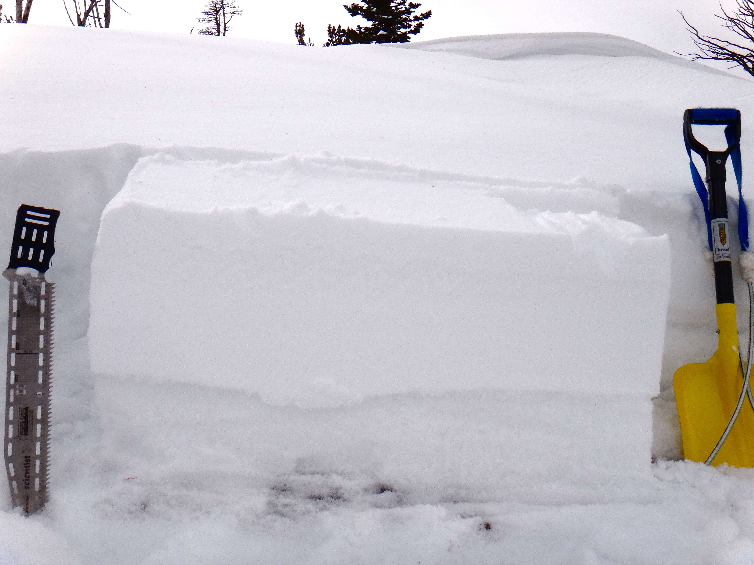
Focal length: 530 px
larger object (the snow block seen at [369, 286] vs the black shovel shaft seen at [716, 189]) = the snow block
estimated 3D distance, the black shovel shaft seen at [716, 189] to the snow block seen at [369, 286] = 71.9cm
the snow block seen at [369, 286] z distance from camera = 81.6cm
